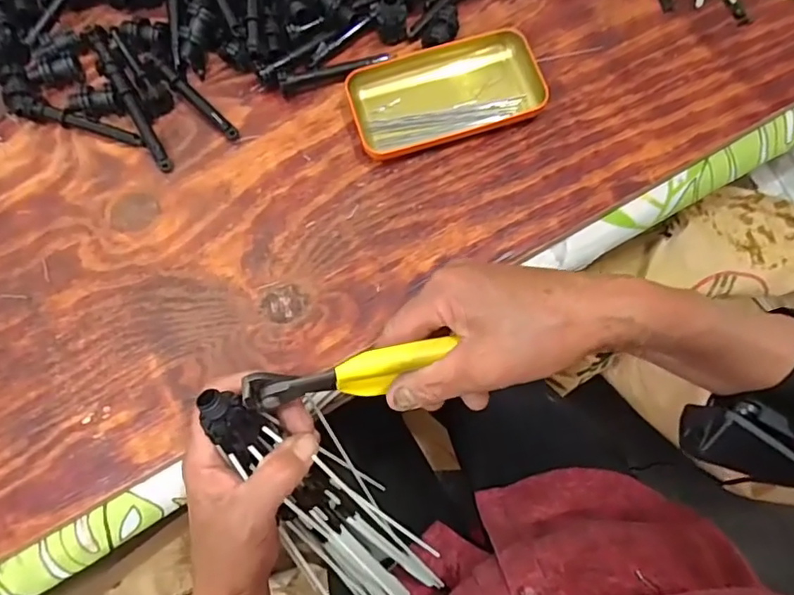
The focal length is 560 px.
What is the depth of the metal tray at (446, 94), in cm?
42.9
